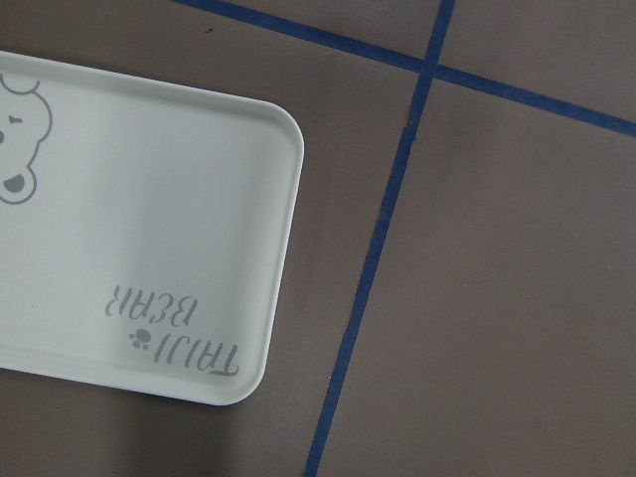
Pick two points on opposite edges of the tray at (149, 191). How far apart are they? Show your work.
Actual span: about 22.7 cm
Edges: (101, 385), (155, 81)
Apparent span = sqrt((155 - 101)^2 + (385 - 81)^2) = 309 px
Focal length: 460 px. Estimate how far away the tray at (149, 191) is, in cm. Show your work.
Depth = focal length * actual span / apparent span = 460 * 22.7 / 309 = 33.8 cm
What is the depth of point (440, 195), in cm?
34.3
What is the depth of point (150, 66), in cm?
33.0
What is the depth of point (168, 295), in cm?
34.3
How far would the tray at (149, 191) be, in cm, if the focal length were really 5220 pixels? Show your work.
Depth = focal length * actual span / apparent span = 5220 * 22.7 / 309 = 383.5 cm
